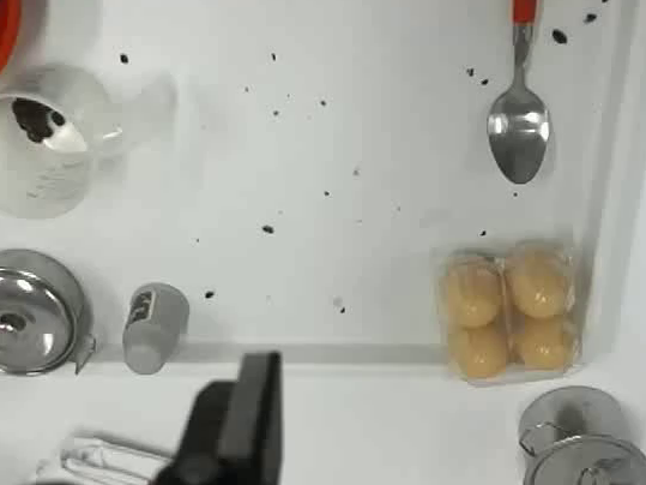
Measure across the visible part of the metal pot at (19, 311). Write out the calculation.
True size ≈ 9.3 cm
Opposite edges: (14, 250), (24, 375)
Size in pixels = √((24 - 14)² + (375 - 250)²) = 125 px
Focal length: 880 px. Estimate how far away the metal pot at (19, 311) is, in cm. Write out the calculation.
Distance from the camera = focal length × true size / size in pixels = 880 × 9.3 / 125 = 65.5 cm
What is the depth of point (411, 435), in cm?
75.8
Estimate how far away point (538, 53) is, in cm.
58.5
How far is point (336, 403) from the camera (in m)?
0.736
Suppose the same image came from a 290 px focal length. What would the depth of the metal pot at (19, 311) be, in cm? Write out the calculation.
Distance from the camera = focal length × true size / size in pixels = 290 × 9.3 / 125 = 21.6 cm
